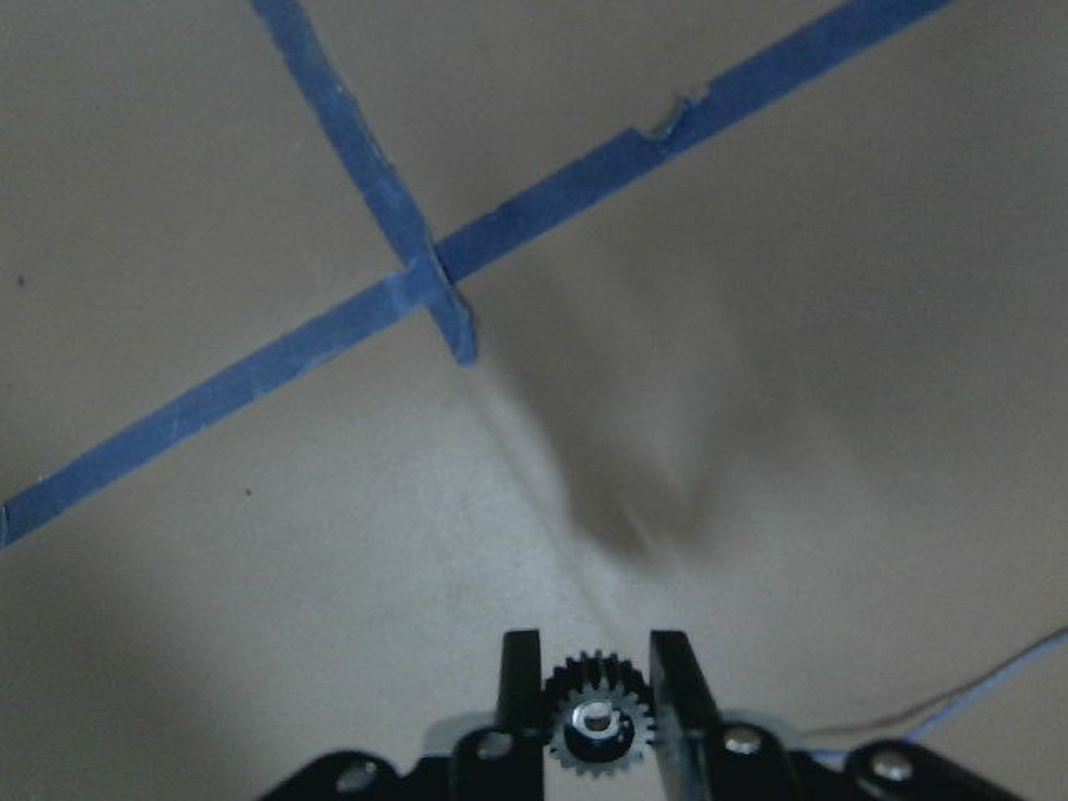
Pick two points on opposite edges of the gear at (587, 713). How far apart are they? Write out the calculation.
True size: about 1.6 cm
Edge pixels: (552, 716), (649, 709)
Size in pixels = sqrt((649 - 552)^2 + (716 - 709)^2) = 97 px
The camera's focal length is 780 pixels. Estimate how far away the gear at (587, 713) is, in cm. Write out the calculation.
Depth = focal length * true size / size in pixels = 780 * 1.6 / 97 = 12.9 cm
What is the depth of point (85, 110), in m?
0.177
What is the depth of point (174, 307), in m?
0.187
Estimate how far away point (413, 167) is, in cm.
17.1
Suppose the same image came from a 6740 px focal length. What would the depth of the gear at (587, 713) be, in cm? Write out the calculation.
Depth = focal length * true size / size in pixels = 6740 * 1.6 / 97 = 111.2 cm
